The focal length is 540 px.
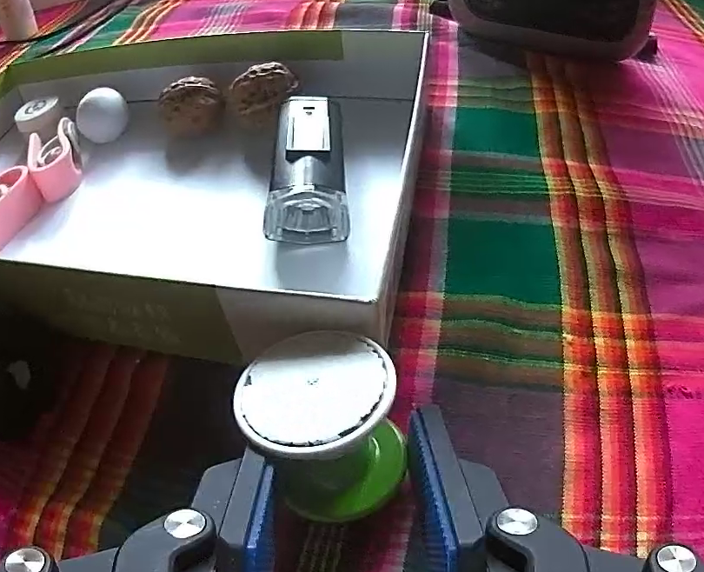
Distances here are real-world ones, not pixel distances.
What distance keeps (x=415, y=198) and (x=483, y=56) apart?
0.124m

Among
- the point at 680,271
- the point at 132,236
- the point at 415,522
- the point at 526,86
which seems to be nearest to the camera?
the point at 415,522

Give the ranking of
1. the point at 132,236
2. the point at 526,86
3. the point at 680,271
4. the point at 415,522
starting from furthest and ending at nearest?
the point at 526,86, the point at 132,236, the point at 680,271, the point at 415,522

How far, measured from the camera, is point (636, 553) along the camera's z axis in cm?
10.4

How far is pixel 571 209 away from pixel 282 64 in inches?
5.03

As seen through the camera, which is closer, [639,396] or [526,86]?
[639,396]

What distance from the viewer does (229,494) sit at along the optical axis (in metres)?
0.087

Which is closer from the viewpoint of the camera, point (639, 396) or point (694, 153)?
point (639, 396)

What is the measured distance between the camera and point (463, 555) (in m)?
0.072

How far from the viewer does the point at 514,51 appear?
260mm

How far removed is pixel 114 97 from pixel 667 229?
0.240 m

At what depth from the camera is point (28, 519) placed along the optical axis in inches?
4.68

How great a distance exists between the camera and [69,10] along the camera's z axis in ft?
1.375

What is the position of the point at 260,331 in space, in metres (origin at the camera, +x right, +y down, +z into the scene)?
(-0.022, 0.011, 0.127)

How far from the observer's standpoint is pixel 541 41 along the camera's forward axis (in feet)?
0.826

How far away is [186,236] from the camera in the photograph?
18.4cm

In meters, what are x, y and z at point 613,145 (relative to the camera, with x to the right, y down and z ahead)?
(0.112, -0.060, 0.206)

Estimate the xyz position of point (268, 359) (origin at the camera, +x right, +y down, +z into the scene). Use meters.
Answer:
(-0.018, 0.016, 0.112)

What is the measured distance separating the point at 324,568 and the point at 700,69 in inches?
12.99

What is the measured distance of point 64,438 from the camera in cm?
13.6

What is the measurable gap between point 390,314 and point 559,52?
199 mm

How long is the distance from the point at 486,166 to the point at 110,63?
0.191 meters
